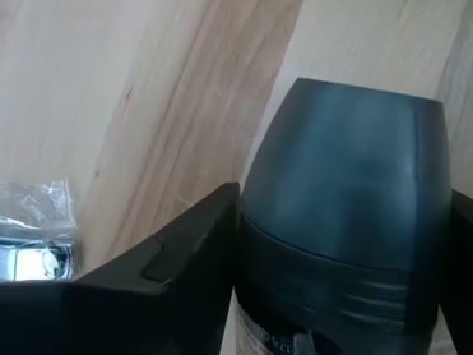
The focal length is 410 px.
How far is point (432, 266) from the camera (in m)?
0.076
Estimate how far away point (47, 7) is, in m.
0.127
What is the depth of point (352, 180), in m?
0.075
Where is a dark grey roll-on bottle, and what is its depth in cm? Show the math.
Pixel: (348, 193)
Endpoints: (241, 213), (445, 235)
Apparent size = sqrt((445 - 241)^2 + (235 - 213)^2) = 205 px
Real size: about 4.0 cm
Distance = focal length * real size / apparent size = 410 * 4.0 / 205 = 8.0 cm
